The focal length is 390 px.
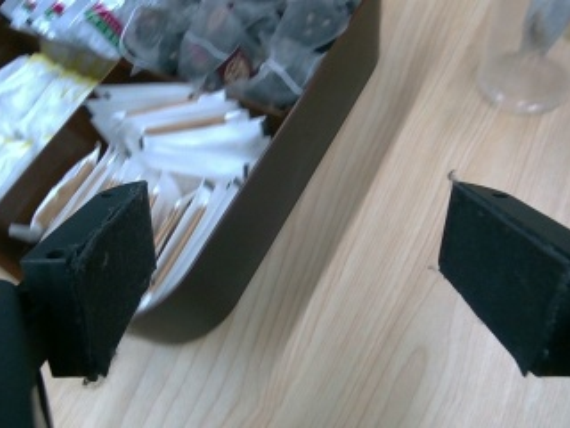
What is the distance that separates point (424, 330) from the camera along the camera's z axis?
184 mm

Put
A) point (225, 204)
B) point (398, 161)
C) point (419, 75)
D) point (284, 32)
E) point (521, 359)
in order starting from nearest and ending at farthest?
point (521, 359) → point (225, 204) → point (284, 32) → point (398, 161) → point (419, 75)

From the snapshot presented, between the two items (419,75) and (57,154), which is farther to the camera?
(419,75)

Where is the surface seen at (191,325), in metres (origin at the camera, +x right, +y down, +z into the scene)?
(-0.044, 0.052, 0.180)

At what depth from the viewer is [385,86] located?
248mm

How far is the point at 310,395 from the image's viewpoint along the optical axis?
181 millimetres

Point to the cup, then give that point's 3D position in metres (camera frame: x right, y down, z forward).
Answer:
(528,61), at (0.118, -0.074, 0.190)

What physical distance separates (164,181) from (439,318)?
5.84 inches

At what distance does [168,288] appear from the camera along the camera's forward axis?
0.155 m

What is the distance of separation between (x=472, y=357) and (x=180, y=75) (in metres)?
0.202

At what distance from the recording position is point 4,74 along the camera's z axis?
274mm

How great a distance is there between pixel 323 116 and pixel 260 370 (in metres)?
0.133

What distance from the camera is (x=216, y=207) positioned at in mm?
171

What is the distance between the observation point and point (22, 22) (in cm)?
26.3

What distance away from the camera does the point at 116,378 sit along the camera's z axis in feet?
0.654

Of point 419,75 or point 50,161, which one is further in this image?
point 419,75

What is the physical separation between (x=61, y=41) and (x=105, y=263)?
0.785 feet

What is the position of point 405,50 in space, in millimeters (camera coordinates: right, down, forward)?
(79, -108, 258)
